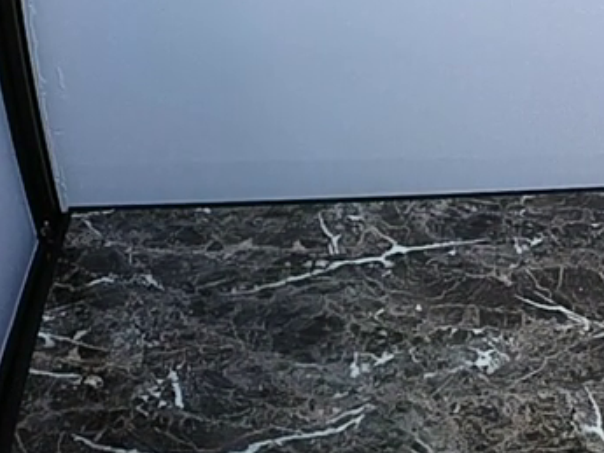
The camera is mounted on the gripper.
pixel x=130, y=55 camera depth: 58.2 centimeters
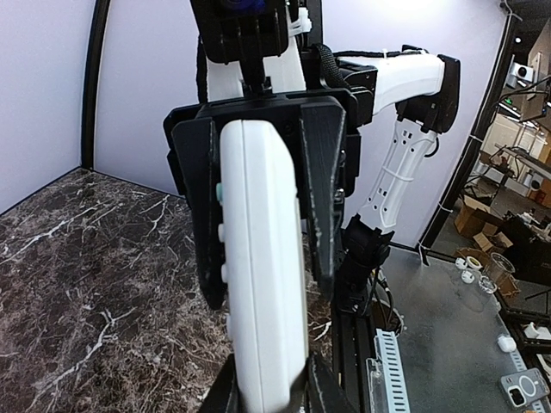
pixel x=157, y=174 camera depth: 78.5 centimeters
